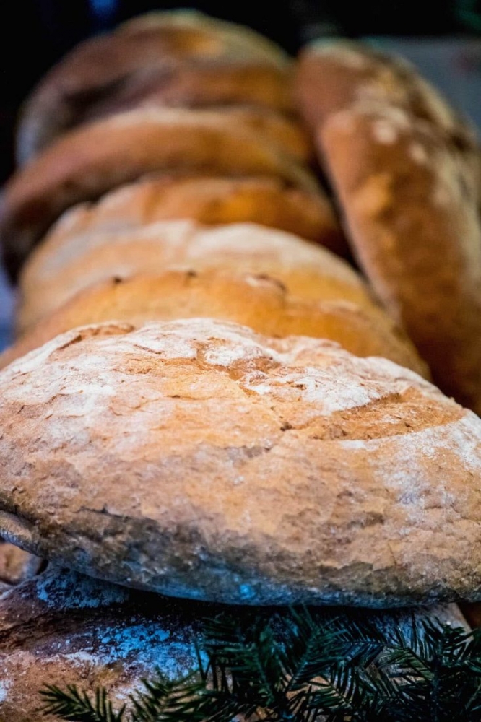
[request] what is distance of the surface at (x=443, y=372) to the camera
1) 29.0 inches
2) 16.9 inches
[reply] 1) 29.0 inches
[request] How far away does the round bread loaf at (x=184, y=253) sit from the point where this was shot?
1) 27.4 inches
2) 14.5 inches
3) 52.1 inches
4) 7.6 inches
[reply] 1) 27.4 inches
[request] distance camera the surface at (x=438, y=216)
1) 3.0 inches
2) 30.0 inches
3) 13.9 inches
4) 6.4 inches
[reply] 2) 30.0 inches
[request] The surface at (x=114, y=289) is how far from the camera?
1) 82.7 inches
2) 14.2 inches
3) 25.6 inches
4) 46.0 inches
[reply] 3) 25.6 inches
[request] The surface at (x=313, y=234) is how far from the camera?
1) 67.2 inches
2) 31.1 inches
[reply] 2) 31.1 inches
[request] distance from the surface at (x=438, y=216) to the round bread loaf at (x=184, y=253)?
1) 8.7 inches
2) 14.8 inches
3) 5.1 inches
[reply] 1) 8.7 inches
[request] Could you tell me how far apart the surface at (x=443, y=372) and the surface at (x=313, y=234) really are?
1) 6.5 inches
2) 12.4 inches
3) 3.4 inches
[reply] 1) 6.5 inches
